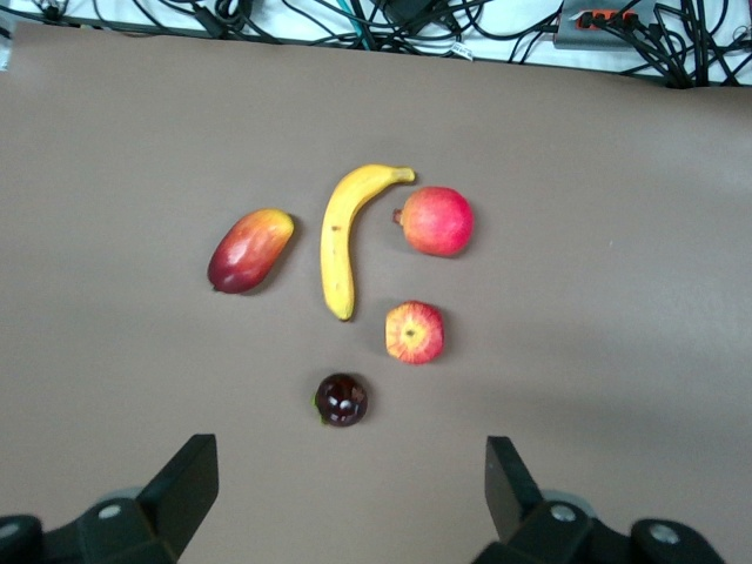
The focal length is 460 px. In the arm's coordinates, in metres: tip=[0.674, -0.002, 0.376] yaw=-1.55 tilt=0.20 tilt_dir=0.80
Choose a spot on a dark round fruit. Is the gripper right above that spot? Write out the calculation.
Dark round fruit: at (341, 400)
Where the gripper would land: (414, 361)
Gap right in the picture ≈ -0.083 m
Gap up in the picture ≈ -0.044 m
Picture right, in the arm's axes = (cos(yaw), sin(yaw)) = (cos(-1.55), sin(-1.55)) = (0.021, -1.000)
Picture up, in the arm's axes = (-sin(yaw), cos(yaw)) = (1.000, 0.021)
Move = gap right * picture right + gap up * picture up = -0.083 * (0.021, -1.000) + (-0.044) * (1.000, 0.021) = (-0.046, 0.082) m
New position = tip + move = (0.674, -0.002) + (-0.046, 0.082) = (0.628, 0.080) m
Length of the move = sqrt((-0.046)^2 + 0.082^2) = 0.094 m
Lined up (within 0.02 m)? 0.094 >= 0.02, so no
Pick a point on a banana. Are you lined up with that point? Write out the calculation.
Banana: at (367, 181)
Where the gripper would land: (414, 361)
Gap right in the picture ≈ -0.050 m
Gap up in the picture ≈ 0.200 m
Picture right, in the arm's axes = (cos(yaw), sin(yaw)) = (cos(-1.55), sin(-1.55)) = (0.021, -1.000)
Picture up, in the arm's axes = (-sin(yaw), cos(yaw)) = (1.000, 0.021)
Move = gap right * picture right + gap up * picture up = -0.050 * (0.021, -1.000) + 0.200 * (1.000, 0.021) = (0.199, 0.054) m
New position = tip + move = (0.674, -0.002) + (0.199, 0.054) = (0.873, 0.052) m
Length of the move = sqrt(0.199^2 + 0.054^2) = 0.206 m
Lined up (within 0.02 m)? 0.206 >= 0.02, so no
